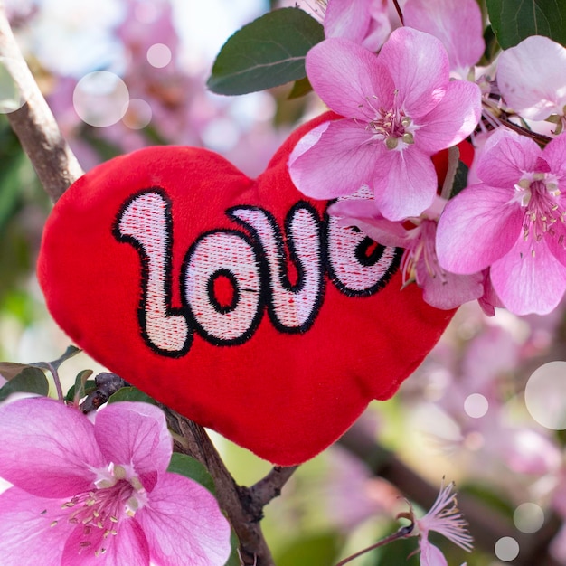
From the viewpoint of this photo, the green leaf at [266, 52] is twenty-eight centimetres away.
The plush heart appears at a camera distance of twenty-five centimetres.
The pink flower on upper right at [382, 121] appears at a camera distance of twenty-four centimetres.
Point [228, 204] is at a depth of twenty-five centimetres.
